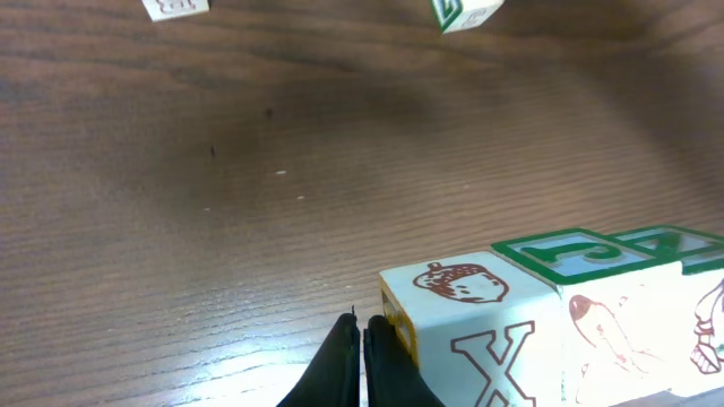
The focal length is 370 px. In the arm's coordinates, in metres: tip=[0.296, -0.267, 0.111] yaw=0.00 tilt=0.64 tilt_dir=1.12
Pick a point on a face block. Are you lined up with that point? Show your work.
Face block: at (695, 322)
Going straight down, the gripper lands at: (299, 286)
Offset right in the picture ≈ 0.077 m
Offset up in the picture ≈ 0.004 m
Picture right, in the arm's axes = (cos(yaw), sin(yaw)) = (cos(0.00), sin(0.00)) = (1.000, 0.000)
Picture up, in the arm's axes = (-sin(yaw), cos(yaw)) = (0.000, 1.000)
Move = offset right × picture right + offset up × picture up = 0.077 × (1.000, 0.000) + 0.004 × (0.000, 1.000) = (0.077, 0.004) m
Goal = tip + move = (0.296, -0.267) + (0.077, 0.004) = (0.373, -0.263) m
Length of the move = √(0.077² + 0.004²) = 0.077 m
Lined up (within 0.02 m)? 0.077 ≥ 0.02, so no
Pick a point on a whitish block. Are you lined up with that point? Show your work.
Whitish block: at (471, 311)
Going straight down, the gripper lands at: (299, 286)
Offset right in the picture ≈ 0.015 m
Offset up in the picture ≈ 0.010 m (as if seen from straight overhead; perspective puts the point's pixel below the landing spot)
Picture right, in the arm's axes = (cos(yaw), sin(yaw)) = (cos(0.00), sin(0.00)) = (1.000, 0.000)
Picture up, in the arm's axes = (-sin(yaw), cos(yaw)) = (0.000, 1.000)
Move = offset right × picture right + offset up × picture up = 0.015 × (1.000, 0.000) + 0.010 × (0.000, 1.000) = (0.015, 0.010) m
Goal = tip + move = (0.296, -0.267) + (0.015, 0.010) = (0.311, -0.257) m
Length of the move = √(0.015² + 0.010²) = 0.018 m
Lined up (within 0.02 m)? 0.018 < 0.02, so yes
